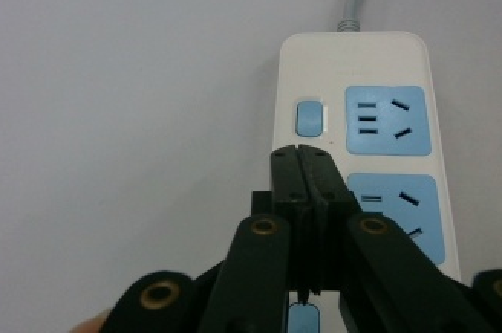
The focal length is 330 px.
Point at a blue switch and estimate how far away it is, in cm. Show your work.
Location: (309, 107)
Edge pixels: (297, 119), (322, 119)
Span in pixels = 322 - 297 = 25 px
Physical span ~ 1.1 cm
Depth = focal length * physical span / span in pixels = 330 * 1.1 / 25 = 14.5 cm
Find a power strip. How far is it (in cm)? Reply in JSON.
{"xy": [355, 106], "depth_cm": 15.1}
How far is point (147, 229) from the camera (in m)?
0.17
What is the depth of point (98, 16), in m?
0.23
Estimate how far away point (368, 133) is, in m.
0.15
